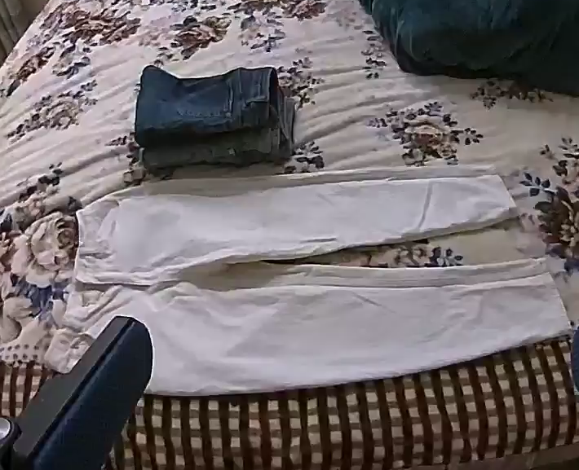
In this picture, how far from the camera is the spot at pixel (319,278)? Tell me briefly.
90.8 cm from the camera.
Distance from camera: which is greater, the spot at pixel (217,292) or the spot at pixel (287,155)? Tell me briefly.
I'd go with the spot at pixel (287,155).
What's the 3D distance the spot at pixel (552,166) to the spot at pixel (11,150)? Tell me briefly.
It comes to 132.6 cm.
between the spot at pixel (552,166) and the spot at pixel (86,22) which is further from camera
Tell me briefly.
Probably the spot at pixel (86,22).
Looking at this photo, what's the depth of the spot at pixel (11,150)? Tell me briefly.
Depth: 116.4 cm.
